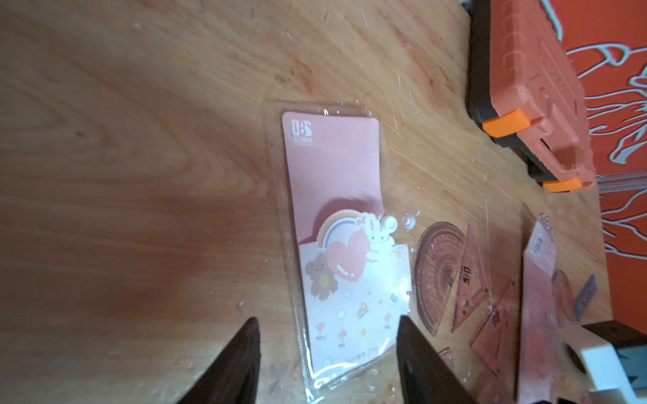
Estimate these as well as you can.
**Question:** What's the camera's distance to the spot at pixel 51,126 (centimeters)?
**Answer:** 9.8 cm

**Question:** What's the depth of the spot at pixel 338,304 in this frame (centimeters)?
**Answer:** 15.7 cm

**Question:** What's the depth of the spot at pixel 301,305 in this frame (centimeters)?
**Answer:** 14.6 cm

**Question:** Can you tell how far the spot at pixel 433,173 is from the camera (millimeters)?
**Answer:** 231 mm

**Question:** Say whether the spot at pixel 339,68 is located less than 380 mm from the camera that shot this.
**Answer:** yep

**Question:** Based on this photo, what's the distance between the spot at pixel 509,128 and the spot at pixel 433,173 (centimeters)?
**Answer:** 13.3 cm

